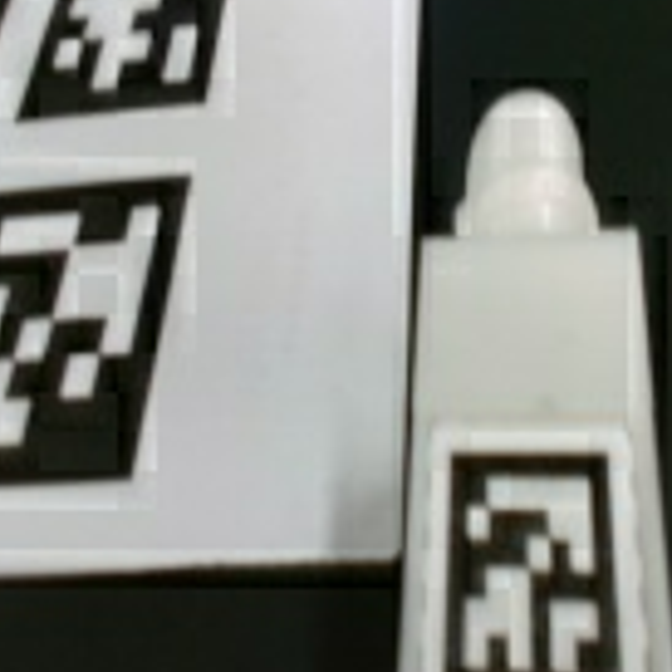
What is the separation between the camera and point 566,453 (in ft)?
0.30

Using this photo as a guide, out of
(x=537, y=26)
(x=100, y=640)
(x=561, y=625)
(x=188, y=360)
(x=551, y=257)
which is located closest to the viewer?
(x=561, y=625)

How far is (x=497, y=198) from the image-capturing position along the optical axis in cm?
12.1

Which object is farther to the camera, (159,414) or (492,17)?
(492,17)

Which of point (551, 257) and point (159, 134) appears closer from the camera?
point (551, 257)

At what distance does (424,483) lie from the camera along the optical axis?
94 millimetres

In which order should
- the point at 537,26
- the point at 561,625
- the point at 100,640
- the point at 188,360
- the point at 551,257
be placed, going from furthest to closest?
1. the point at 537,26
2. the point at 188,360
3. the point at 100,640
4. the point at 551,257
5. the point at 561,625

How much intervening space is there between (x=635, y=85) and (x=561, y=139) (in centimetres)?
4.7

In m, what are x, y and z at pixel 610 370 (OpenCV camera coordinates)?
(0.035, 0.002, 0.096)

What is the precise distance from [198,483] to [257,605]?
2.0 centimetres

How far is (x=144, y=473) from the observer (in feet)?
0.47

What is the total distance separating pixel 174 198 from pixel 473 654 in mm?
110

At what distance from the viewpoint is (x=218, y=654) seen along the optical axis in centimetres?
12.6

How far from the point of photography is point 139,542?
0.14 metres

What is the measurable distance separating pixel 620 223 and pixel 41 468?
4.44 inches

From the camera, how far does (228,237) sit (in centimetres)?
16.6

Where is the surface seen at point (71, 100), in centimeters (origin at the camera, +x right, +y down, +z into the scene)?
(-6.4, -3.2, 19.5)

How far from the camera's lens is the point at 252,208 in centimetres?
16.8

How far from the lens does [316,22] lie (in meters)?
0.19

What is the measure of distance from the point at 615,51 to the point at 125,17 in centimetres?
12.2

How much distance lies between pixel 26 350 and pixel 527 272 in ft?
0.35

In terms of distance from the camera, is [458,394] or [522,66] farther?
[522,66]

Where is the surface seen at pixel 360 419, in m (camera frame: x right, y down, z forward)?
(0.004, 0.008, 0.139)
